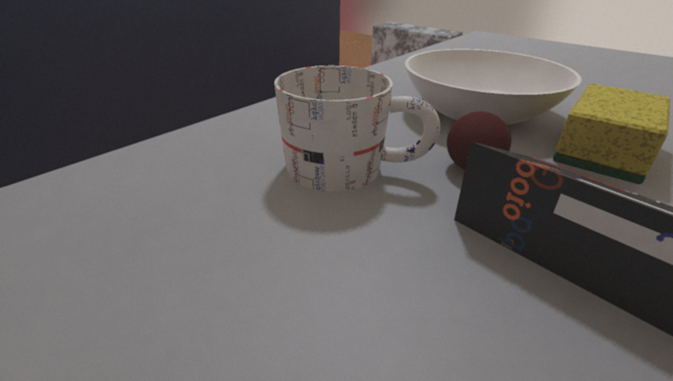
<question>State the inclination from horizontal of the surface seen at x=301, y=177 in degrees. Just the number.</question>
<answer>85</answer>
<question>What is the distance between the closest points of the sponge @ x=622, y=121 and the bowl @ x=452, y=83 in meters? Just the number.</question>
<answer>0.006</answer>
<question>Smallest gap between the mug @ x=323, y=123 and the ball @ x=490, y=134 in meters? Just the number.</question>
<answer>0.016</answer>
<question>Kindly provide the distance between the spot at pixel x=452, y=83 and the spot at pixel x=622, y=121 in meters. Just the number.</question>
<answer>0.180</answer>
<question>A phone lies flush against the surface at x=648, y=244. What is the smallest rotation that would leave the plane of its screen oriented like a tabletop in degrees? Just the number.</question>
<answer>90</answer>
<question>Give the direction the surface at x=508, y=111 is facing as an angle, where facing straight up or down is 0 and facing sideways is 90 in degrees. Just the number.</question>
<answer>54</answer>
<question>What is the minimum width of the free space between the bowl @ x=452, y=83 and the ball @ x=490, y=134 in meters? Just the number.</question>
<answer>0.028</answer>
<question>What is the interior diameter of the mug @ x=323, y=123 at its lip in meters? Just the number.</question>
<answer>0.071</answer>
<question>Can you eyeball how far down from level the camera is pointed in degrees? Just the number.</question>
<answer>33</answer>
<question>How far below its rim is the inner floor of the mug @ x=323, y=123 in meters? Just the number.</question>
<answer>0.055</answer>
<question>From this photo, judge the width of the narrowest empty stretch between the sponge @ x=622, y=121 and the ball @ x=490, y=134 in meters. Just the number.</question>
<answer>0.045</answer>
